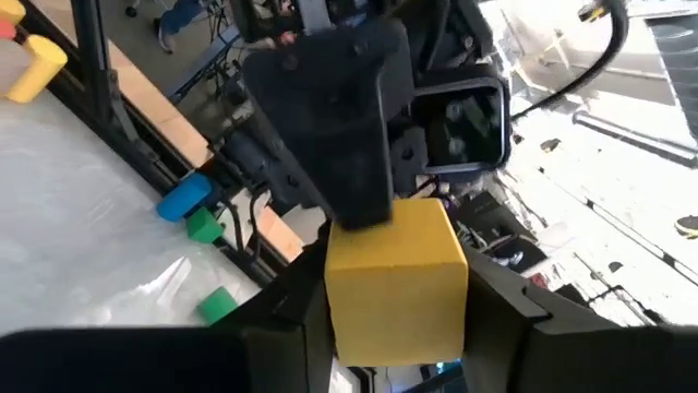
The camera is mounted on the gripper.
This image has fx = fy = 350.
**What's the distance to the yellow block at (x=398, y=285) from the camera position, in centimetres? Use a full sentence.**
The camera sees the yellow block at (x=398, y=285) at a depth of 8.1 centimetres.

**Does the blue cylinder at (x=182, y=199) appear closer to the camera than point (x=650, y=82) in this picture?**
yes

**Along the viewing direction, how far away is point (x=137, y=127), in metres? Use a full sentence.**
The camera sees point (x=137, y=127) at a depth of 0.441 metres.

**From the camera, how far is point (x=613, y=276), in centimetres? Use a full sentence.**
In this image, the depth of point (x=613, y=276) is roughly 358.9 centimetres.

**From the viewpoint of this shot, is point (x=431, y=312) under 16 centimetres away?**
yes

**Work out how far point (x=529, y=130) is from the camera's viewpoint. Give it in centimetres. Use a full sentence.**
In camera coordinates, point (x=529, y=130) has a depth of 434.0 centimetres.

